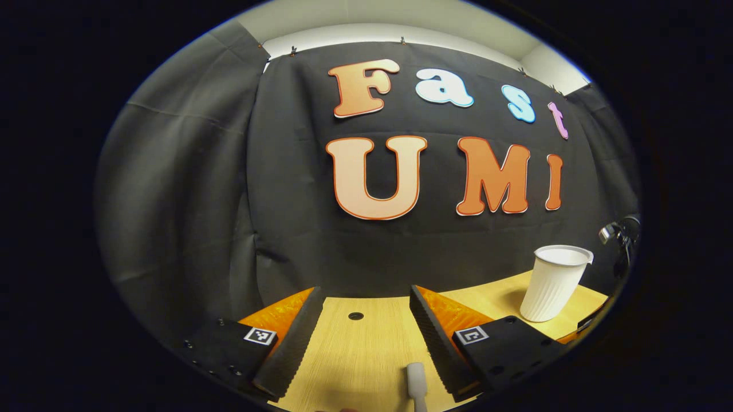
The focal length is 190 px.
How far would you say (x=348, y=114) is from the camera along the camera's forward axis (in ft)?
1.760

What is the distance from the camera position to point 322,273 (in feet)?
1.909

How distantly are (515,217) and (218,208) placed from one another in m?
1.001

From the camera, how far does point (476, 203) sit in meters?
0.531

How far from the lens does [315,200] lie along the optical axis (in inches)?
23.00

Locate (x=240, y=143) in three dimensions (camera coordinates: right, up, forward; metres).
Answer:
(-0.425, 0.246, 0.469)

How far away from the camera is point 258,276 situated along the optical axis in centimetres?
46.3

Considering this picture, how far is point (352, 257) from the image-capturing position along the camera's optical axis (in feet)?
1.913

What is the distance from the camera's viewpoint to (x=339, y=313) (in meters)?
0.528

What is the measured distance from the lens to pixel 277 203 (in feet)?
1.723

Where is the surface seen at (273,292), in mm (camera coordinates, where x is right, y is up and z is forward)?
(-304, -314, 475)

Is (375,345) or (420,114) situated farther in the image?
(420,114)

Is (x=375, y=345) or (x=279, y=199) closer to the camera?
(x=375, y=345)

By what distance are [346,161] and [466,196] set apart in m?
0.411

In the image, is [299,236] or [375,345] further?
[299,236]

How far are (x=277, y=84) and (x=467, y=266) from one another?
113.7 cm

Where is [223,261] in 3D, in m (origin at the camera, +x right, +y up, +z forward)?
(-0.404, -0.170, 0.371)

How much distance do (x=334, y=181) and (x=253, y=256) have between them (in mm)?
379

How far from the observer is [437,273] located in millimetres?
578

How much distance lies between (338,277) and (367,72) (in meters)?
0.889

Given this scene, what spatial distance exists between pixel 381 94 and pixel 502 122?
1.576 feet
